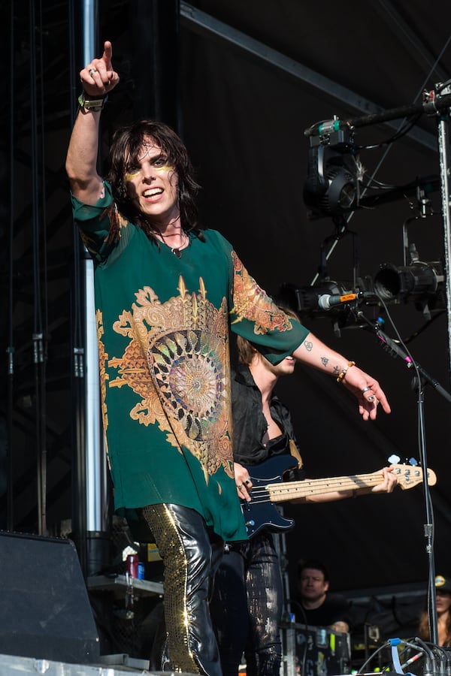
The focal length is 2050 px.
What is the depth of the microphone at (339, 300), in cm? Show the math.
Opposite edges: (317, 302), (357, 300)
Actual size parallel to the image plane ≈ 20.5 cm
Apparent size = sqrt((357 - 317)^2 + (302 - 300)^2) = 40 px
Distance from the camera = focal length * actual size / apparent size = 2050 * 20.5 / 40 = 1050.6 cm
